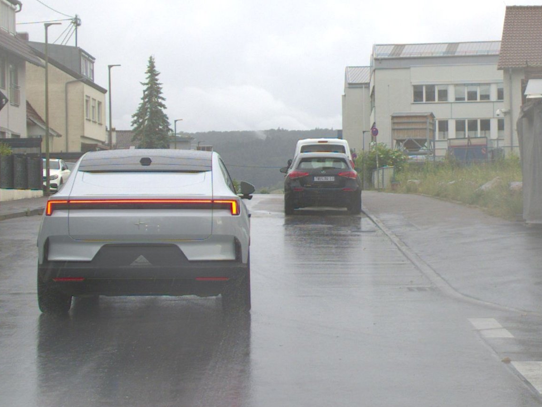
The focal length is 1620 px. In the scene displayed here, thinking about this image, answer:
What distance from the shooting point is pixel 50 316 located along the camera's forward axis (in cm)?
1440

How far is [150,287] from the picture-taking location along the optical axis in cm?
1427

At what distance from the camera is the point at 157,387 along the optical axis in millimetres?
14149

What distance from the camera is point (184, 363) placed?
1412cm

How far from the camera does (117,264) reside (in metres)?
14.1

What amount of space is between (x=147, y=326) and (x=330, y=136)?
29.6 meters

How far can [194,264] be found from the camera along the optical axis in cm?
1414

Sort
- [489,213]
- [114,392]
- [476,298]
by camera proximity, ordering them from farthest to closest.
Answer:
[489,213] > [476,298] > [114,392]

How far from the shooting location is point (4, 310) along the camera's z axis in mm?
14077

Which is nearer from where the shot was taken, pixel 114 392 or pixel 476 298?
pixel 114 392

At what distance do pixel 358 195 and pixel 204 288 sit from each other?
2302cm

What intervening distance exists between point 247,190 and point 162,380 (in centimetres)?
289

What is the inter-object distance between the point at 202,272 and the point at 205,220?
47 cm

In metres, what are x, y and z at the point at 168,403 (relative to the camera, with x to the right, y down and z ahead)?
(-0.89, 1.72, 14.12)

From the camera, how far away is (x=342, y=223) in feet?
121

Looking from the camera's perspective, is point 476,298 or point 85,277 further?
point 476,298

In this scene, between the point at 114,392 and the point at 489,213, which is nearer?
the point at 114,392

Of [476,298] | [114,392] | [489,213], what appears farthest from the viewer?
[489,213]

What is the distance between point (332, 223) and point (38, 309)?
23.1 metres

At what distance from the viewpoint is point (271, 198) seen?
14256 millimetres

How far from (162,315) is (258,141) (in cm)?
174

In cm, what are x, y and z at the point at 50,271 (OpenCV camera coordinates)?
(-194, 59, 1433)

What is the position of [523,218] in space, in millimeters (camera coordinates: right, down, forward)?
(4492, 257, 28714)
